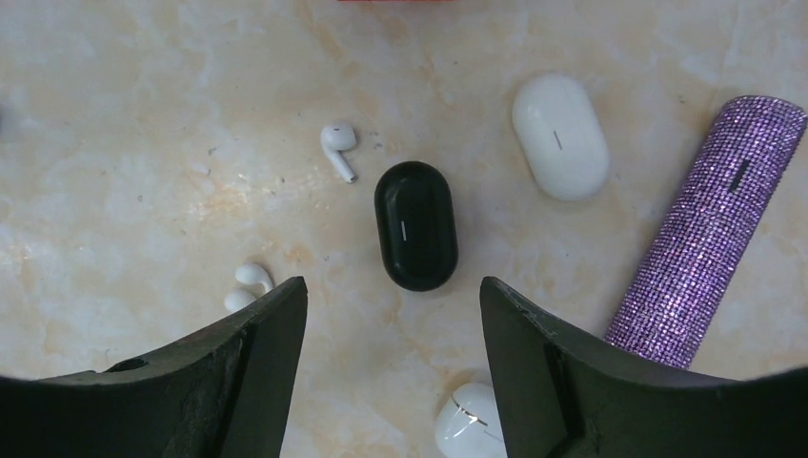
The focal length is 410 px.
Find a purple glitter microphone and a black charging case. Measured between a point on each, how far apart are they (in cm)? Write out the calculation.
Purple glitter microphone: at (672, 300), depth ≈ 20.3 cm
Black charging case: at (414, 196), depth ≈ 20.3 cm
Gap in the image plane ≈ 13.8 cm
Depth gap = 20.3 - 20.3 = 0.0 cm
Distance = √(gap in the image plane² + depth gap²) = √(13.8² + 0.0²) = 13.8 cm
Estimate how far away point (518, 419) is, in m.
0.105
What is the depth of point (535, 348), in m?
0.093
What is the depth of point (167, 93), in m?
0.215
